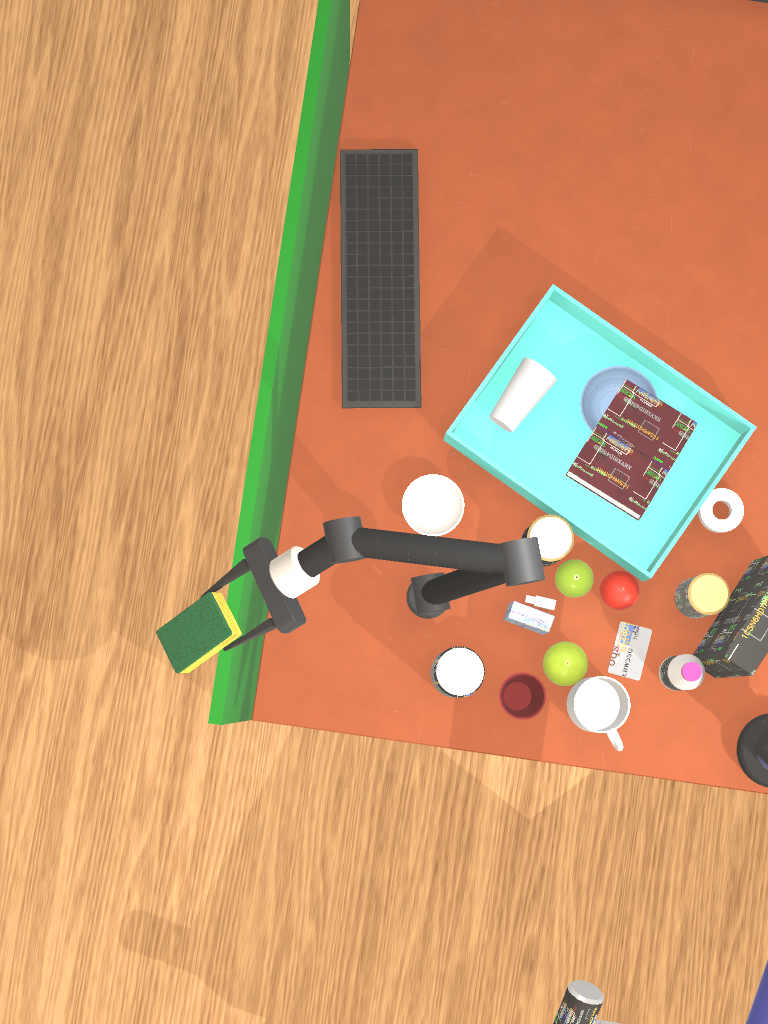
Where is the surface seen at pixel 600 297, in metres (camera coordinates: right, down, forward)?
(0.359, -0.356, 2.922)

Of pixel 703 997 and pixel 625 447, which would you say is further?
pixel 703 997

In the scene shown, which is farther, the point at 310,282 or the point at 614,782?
the point at 614,782

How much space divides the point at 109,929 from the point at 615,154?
1843mm

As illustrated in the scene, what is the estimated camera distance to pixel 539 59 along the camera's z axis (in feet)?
9.725

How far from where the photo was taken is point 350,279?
289.9 centimetres

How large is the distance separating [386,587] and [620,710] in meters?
0.425

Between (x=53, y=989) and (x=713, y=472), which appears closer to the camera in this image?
(x=713, y=472)

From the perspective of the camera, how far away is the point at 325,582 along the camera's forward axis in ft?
9.386

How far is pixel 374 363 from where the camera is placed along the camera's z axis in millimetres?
2885

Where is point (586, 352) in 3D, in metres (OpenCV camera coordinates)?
(0.334, -0.263, 2.908)

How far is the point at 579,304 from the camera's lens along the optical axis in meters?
2.843

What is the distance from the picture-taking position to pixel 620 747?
2.771 m

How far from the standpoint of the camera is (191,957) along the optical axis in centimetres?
358.3

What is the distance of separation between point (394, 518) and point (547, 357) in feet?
1.207

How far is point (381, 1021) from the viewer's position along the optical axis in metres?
3.578

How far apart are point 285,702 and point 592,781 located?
102.5 centimetres

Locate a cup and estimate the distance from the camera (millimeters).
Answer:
[522, 696], 2844 millimeters
